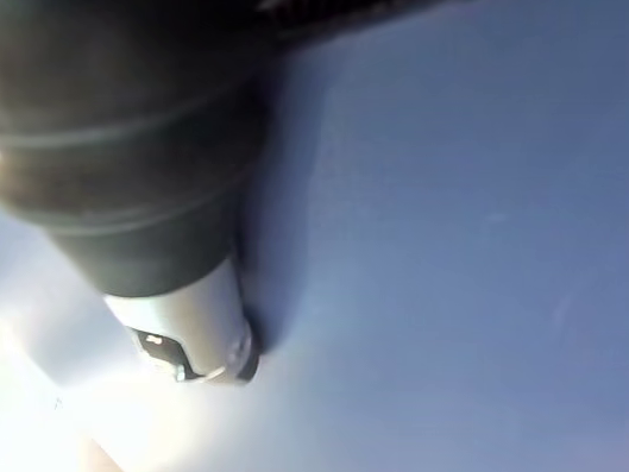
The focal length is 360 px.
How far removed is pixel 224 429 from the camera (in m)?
0.129

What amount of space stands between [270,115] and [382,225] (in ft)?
0.099

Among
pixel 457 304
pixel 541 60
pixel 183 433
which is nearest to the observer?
pixel 541 60

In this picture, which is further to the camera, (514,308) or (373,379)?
(373,379)

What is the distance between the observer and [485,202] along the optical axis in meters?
0.061

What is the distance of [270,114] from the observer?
0.227 ft

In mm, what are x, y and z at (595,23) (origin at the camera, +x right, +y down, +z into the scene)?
(36, -28, 47)

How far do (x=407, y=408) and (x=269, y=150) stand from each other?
0.069 metres

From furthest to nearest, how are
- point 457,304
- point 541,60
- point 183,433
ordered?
point 183,433 > point 457,304 > point 541,60

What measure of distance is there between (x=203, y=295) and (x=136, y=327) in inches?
0.73

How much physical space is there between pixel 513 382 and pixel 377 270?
3.6cm

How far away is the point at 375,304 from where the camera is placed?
7.8 centimetres

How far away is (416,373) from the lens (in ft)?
0.271

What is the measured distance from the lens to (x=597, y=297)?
6.1 centimetres

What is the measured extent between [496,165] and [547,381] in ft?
0.148

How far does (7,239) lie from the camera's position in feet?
0.401

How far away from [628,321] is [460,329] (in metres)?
0.027

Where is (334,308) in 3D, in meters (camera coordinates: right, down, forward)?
(0.005, 0.017, 0.083)

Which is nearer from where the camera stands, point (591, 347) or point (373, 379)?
point (591, 347)

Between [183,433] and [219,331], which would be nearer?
[219,331]

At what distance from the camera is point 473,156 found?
5.9 cm

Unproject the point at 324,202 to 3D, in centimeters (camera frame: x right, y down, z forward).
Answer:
(0.2, -0.7, 7.2)

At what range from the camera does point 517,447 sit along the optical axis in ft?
0.269
